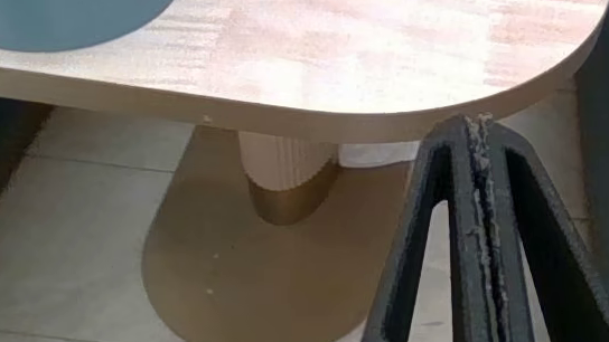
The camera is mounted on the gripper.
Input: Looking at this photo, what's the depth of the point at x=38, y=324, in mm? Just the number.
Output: 1042
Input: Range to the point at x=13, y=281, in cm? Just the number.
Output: 109.3
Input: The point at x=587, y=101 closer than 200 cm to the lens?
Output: Yes.
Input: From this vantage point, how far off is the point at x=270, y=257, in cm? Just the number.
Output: 107.3
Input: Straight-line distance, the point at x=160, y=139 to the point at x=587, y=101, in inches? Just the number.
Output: 27.6
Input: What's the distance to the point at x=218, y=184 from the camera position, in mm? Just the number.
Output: 1172
